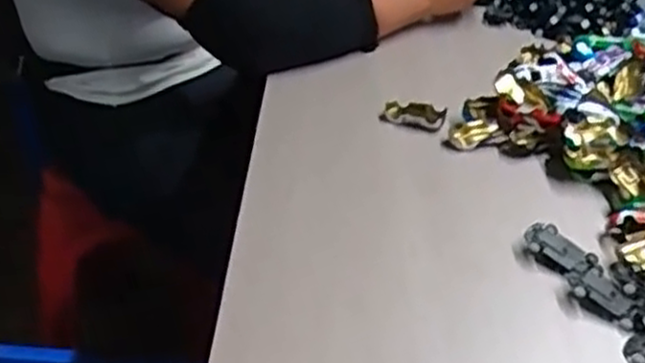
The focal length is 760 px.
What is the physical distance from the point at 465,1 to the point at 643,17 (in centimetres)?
22.0

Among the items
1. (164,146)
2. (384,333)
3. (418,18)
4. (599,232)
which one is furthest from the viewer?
(164,146)

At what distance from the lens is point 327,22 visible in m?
0.897

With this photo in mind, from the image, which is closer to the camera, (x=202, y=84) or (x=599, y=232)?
(x=599, y=232)

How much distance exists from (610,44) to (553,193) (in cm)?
26.7

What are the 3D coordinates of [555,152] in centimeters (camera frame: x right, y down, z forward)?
(21.7, -2.7, 71.2)

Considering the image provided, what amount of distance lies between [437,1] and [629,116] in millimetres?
314

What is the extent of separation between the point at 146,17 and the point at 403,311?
1.898 feet

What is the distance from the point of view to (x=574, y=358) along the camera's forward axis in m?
0.509

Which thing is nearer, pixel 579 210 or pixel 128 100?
pixel 579 210

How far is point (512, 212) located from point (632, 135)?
0.154 meters

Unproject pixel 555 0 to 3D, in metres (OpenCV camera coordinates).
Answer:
(0.295, -0.229, 0.963)

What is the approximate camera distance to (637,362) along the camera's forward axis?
50.9 centimetres

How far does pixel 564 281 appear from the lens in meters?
0.573

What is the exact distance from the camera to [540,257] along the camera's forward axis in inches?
23.28

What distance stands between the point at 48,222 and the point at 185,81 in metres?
0.361

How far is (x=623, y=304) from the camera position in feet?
1.787

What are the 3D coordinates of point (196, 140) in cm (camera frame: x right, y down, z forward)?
(-17.3, -5.7, 105.2)

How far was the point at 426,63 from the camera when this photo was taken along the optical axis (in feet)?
2.969

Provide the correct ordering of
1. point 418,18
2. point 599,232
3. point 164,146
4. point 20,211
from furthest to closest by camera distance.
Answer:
1. point 20,211
2. point 164,146
3. point 418,18
4. point 599,232

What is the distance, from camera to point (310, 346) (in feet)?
1.793

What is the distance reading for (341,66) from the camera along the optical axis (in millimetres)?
879

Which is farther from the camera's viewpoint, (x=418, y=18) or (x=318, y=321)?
(x=418, y=18)
